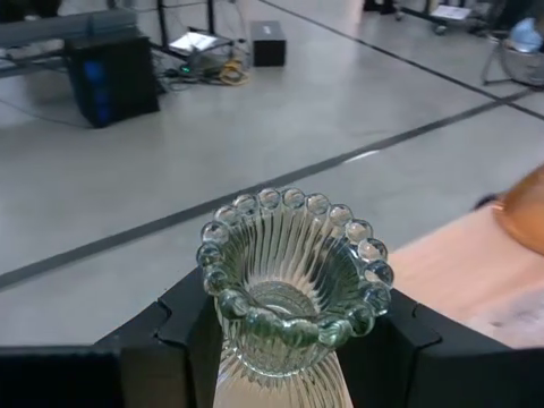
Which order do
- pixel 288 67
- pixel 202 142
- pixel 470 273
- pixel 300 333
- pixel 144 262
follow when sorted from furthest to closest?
1. pixel 288 67
2. pixel 202 142
3. pixel 144 262
4. pixel 470 273
5. pixel 300 333

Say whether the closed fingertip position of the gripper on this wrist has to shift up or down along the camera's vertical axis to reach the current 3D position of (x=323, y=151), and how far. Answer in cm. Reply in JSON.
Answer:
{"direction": "up", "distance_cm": 32.0}

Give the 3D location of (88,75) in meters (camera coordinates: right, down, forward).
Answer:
(-1.045, -0.735, 2.011)

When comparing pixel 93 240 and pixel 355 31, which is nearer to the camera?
pixel 93 240

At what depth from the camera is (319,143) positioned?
218.8 cm

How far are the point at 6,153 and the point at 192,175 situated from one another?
3.684 feet

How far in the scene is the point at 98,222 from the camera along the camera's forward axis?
1616 millimetres

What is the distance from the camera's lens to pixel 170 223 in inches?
64.17

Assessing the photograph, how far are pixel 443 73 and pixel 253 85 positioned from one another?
1.511 metres

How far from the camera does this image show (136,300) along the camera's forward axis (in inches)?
52.00

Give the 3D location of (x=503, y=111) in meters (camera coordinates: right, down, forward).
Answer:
(1.527, -0.612, 2.549)

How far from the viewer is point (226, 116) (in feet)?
7.875

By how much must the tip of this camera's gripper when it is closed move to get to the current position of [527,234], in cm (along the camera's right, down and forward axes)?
(16.4, -0.1, 14.0)

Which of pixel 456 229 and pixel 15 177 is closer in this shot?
pixel 456 229

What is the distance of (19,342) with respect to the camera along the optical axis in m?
1.163

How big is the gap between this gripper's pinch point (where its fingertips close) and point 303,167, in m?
1.911

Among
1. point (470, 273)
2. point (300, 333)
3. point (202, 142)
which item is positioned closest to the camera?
point (300, 333)

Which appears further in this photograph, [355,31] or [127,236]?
[355,31]

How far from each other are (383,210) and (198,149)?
1.061 metres

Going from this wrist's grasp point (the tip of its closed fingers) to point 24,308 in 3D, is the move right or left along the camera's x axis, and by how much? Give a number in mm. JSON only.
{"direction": "left", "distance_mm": 909}

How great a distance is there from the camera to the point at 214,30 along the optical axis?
126.08 inches

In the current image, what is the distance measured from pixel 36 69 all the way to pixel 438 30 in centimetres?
358.7

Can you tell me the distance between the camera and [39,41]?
2.027 meters

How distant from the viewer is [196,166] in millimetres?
1976

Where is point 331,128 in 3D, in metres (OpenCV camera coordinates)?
(0.362, -0.467, 2.316)

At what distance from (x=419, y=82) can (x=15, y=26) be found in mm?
2721
